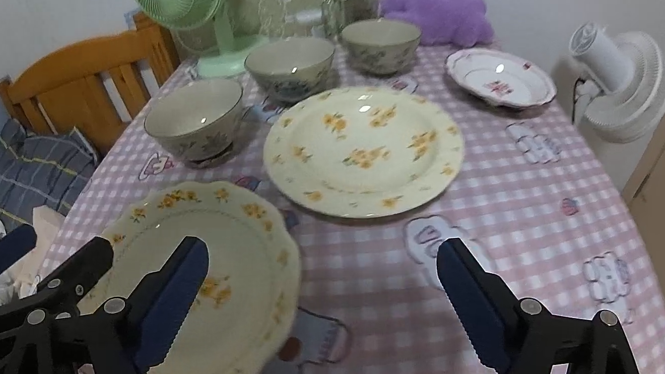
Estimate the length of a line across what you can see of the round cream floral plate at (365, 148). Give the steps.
True size ~ 20.1 cm
Opposite edges: (263, 152), (464, 152)
Size in pixels = 464 - 263 = 201 px
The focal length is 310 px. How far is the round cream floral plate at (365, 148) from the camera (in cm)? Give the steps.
Distance = focal length * true size / size in pixels = 310 * 20.1 / 201 = 31.0 cm
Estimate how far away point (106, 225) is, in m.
0.303
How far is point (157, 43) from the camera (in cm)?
64.2
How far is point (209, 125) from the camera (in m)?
0.299
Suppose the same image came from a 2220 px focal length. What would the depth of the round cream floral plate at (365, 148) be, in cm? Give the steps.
Distance = focal length * true size / size in pixels = 2220 * 20.1 / 201 = 222.0 cm
